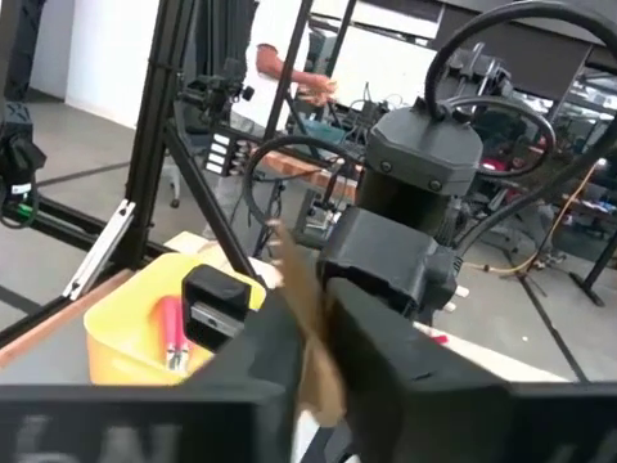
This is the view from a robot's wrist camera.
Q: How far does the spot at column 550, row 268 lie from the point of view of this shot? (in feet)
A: Its depth is about 13.9 ft.
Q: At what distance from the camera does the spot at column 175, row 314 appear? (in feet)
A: Close to 1.7 ft.
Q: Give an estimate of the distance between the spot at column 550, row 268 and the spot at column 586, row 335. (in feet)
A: Roughly 4.2 ft in a straight line.
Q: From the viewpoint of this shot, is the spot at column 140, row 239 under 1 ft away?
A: nope
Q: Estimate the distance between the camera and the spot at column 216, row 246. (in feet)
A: Maybe 2.5 ft.
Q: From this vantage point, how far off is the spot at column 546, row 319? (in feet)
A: Roughly 10.3 ft.
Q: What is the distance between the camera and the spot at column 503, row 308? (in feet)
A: 10.2 ft.
